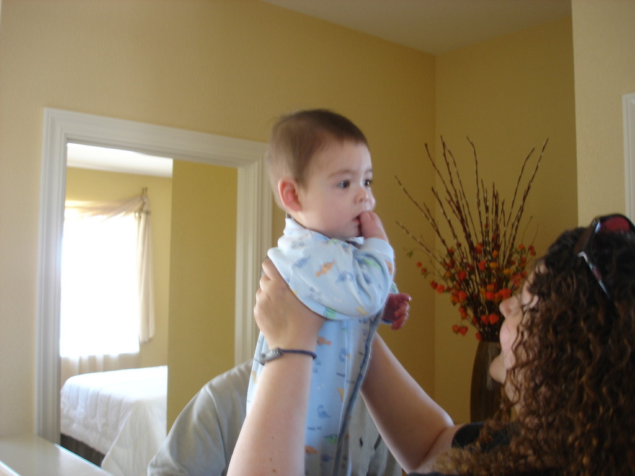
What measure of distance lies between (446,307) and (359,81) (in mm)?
1410

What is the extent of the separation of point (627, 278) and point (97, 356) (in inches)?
271

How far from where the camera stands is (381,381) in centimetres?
109

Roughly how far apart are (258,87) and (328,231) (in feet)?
5.61

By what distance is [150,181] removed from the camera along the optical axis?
24.2ft

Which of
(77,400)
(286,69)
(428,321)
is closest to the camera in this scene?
(286,69)

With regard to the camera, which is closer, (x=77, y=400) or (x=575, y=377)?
(x=575, y=377)

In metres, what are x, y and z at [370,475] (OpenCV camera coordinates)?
(0.12, 0.55, 1.31)

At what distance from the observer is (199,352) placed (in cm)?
320

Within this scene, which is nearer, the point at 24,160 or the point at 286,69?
the point at 24,160

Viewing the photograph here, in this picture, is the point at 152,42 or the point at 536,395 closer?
the point at 536,395

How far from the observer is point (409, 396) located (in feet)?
3.55

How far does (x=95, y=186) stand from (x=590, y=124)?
6.30 m

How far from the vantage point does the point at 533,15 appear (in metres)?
2.89

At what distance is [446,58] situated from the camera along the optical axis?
3439mm

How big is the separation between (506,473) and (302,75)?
240cm

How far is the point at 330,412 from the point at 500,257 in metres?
2.20

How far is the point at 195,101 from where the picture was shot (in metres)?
2.45

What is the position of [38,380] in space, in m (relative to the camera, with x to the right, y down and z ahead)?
(-1.00, 0.51, 2.02)

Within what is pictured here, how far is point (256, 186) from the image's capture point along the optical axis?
260cm

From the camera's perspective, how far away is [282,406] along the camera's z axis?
833mm

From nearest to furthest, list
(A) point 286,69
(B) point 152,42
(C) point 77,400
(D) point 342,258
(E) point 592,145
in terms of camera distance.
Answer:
1. (D) point 342,258
2. (E) point 592,145
3. (B) point 152,42
4. (A) point 286,69
5. (C) point 77,400

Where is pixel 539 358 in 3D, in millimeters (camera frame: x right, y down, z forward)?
(305, 166, 778)
